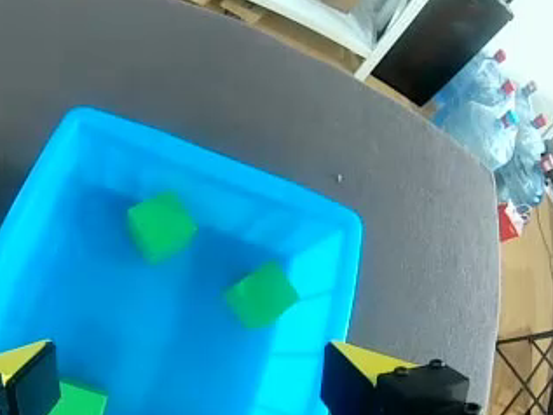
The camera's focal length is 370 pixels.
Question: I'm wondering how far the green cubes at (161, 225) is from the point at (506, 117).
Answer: around 137.6 cm

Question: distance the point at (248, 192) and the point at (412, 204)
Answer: around 19.6 cm

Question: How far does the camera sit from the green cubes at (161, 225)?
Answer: around 19.7 cm

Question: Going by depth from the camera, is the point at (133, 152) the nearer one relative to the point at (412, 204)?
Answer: yes

